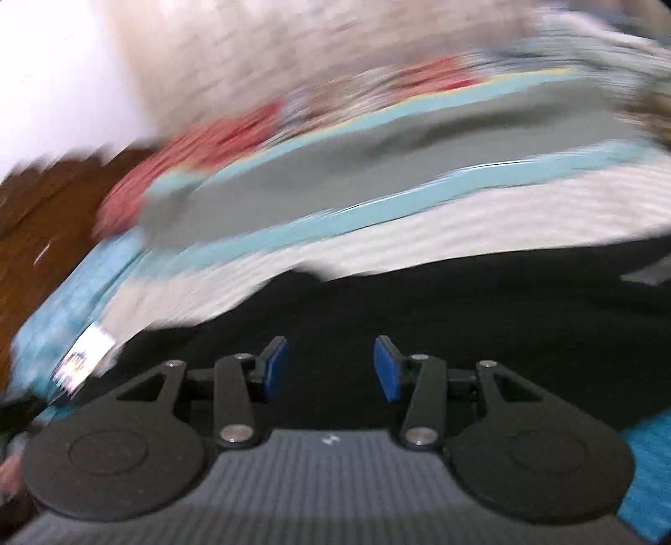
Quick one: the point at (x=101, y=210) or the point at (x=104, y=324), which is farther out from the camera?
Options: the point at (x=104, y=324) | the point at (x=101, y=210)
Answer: the point at (x=101, y=210)
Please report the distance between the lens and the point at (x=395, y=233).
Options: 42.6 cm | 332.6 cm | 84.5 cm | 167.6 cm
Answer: 42.6 cm
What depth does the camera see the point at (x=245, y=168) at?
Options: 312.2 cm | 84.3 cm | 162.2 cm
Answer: 84.3 cm
